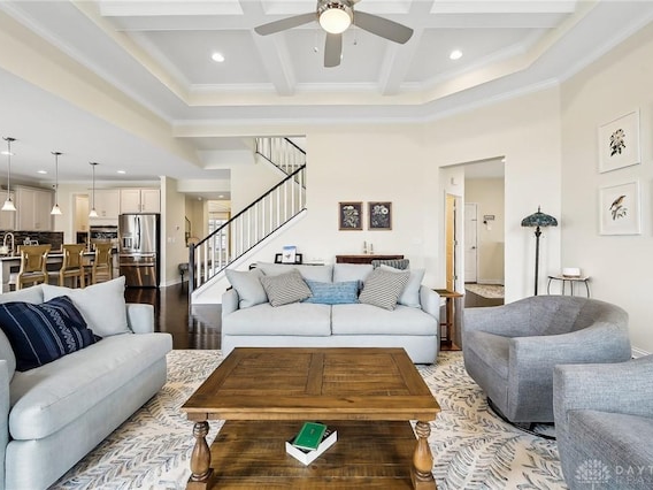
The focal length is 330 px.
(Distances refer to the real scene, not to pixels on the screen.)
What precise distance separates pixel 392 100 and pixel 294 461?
4923 millimetres

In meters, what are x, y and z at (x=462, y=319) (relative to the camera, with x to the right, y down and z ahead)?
(1.14, 0.62, 2.69)

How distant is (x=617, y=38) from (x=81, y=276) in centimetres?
823

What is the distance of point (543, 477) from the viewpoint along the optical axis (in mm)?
1679

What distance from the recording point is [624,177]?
10.5 ft

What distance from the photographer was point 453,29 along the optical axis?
11.9 feet

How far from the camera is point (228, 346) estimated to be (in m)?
3.27

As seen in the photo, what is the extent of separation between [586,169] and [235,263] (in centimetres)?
532

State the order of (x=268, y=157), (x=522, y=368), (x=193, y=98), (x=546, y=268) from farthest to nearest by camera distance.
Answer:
(x=268, y=157), (x=193, y=98), (x=546, y=268), (x=522, y=368)

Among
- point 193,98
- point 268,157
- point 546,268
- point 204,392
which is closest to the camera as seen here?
point 204,392

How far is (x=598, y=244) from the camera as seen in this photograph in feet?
11.7

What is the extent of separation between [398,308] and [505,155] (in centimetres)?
294

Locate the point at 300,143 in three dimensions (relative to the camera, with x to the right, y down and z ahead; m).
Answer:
(-0.63, -2.53, 8.16)

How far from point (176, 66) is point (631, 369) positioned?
17.7ft

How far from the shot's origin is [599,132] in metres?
3.51

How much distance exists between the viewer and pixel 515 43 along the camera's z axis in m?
3.87

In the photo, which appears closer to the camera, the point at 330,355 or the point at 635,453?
the point at 635,453

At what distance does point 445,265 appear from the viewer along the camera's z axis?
5849 millimetres

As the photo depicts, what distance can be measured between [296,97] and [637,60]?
13.2ft

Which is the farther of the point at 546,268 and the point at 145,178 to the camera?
the point at 145,178

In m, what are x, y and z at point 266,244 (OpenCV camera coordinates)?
(-1.07, -0.01, 5.87)

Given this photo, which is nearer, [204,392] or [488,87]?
[204,392]

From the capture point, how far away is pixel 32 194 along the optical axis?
8.22 metres
